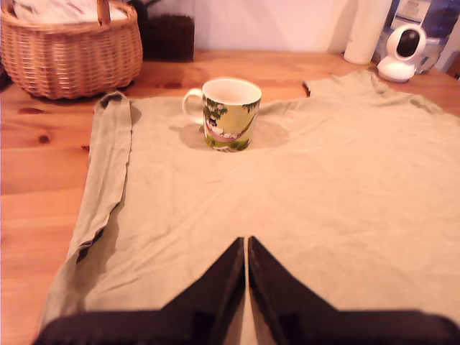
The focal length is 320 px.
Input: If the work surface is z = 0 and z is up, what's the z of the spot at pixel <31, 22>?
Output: around 126 millimetres
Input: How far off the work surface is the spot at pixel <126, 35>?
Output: around 95 millimetres
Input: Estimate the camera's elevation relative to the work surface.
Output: around 267 millimetres
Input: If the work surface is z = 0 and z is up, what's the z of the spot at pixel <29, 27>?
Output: around 124 millimetres
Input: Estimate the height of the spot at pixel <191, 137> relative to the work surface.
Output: around 0 millimetres
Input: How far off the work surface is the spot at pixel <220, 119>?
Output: around 54 millimetres
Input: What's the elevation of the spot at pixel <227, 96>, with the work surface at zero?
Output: around 59 millimetres
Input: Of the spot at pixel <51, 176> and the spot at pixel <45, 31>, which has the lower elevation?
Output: the spot at pixel <51, 176>
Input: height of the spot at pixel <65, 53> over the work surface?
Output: around 86 millimetres
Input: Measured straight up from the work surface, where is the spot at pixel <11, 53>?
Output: around 82 millimetres
